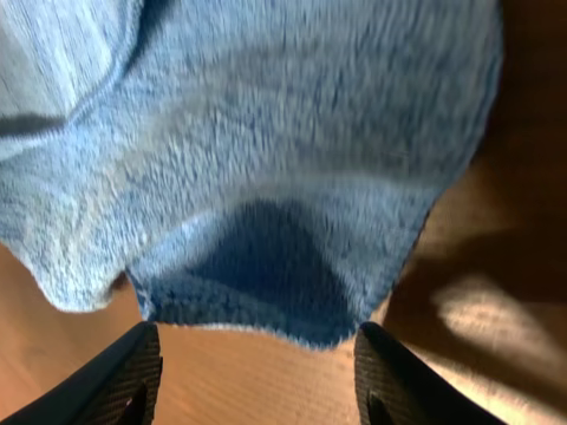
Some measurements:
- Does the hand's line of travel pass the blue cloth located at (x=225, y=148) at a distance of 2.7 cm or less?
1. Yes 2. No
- 2
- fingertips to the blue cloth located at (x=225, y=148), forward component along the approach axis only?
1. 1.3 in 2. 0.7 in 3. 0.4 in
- 1
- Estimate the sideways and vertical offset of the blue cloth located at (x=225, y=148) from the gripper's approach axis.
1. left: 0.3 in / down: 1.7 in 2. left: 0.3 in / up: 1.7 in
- 2
